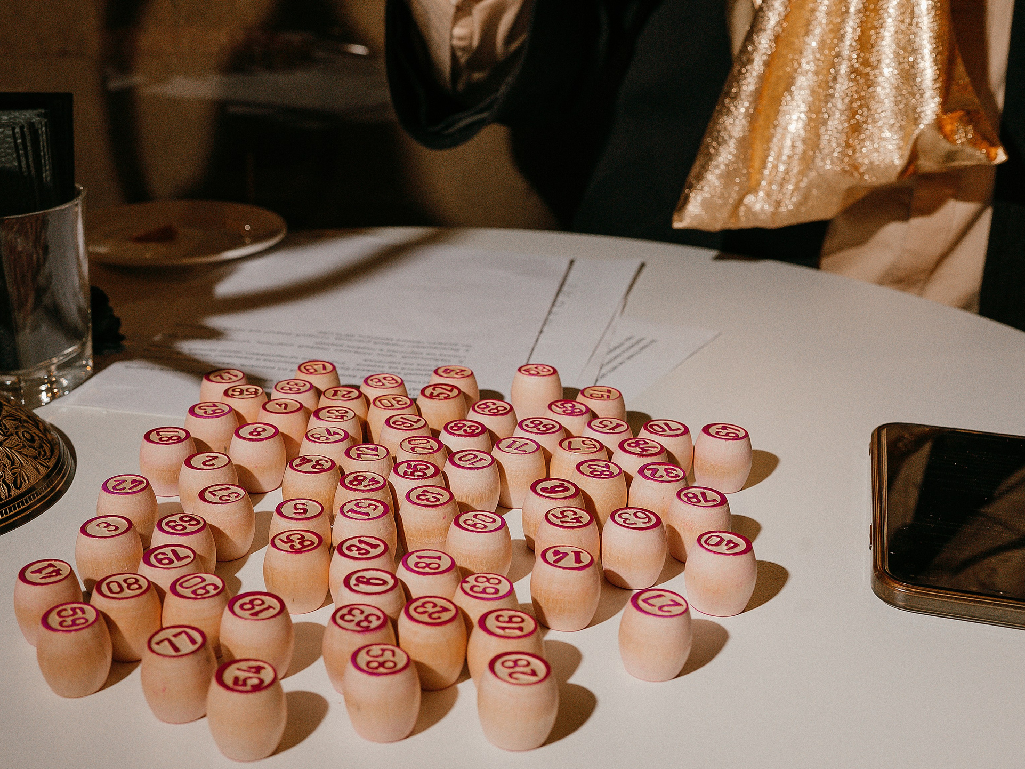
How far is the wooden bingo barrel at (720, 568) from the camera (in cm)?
45.5
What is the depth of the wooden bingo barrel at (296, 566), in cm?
45.5
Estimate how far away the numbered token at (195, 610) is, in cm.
43.9
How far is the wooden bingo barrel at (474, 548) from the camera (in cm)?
47.5
